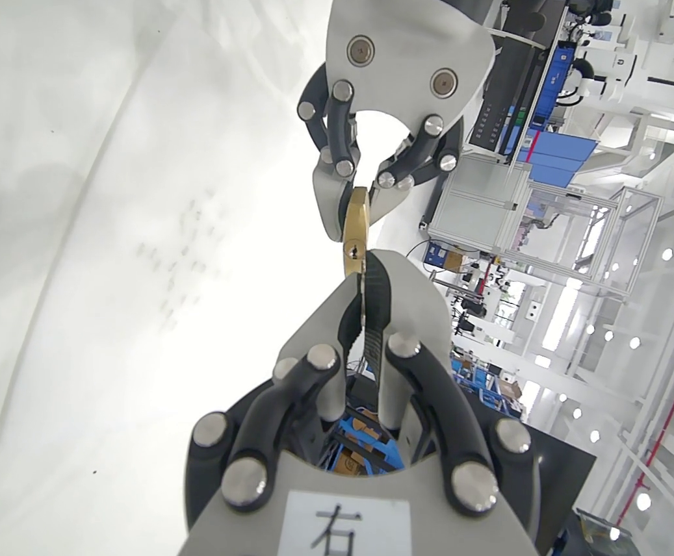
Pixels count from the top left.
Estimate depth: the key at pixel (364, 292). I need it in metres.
0.117 m.

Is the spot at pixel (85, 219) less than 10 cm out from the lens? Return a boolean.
False

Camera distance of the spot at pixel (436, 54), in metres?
0.125 m.

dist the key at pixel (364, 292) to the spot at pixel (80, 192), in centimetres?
18.3 cm.

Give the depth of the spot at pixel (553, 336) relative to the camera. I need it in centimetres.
526.7 cm.

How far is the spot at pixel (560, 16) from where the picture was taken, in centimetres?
281.2 cm.

